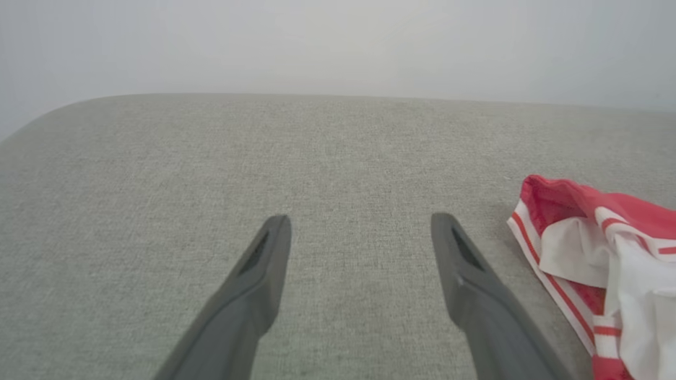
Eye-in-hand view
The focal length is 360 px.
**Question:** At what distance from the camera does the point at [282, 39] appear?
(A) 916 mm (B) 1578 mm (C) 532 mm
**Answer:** (C)

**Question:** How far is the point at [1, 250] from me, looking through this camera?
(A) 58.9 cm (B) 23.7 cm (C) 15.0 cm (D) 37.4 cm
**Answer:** (B)

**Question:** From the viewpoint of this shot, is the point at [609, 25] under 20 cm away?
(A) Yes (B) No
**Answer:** (B)

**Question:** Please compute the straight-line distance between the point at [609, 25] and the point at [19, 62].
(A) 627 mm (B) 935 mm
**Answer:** (B)

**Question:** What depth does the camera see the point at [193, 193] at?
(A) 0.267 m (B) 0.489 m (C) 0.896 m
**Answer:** (A)

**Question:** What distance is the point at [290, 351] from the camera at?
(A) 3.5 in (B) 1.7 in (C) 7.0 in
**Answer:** (C)

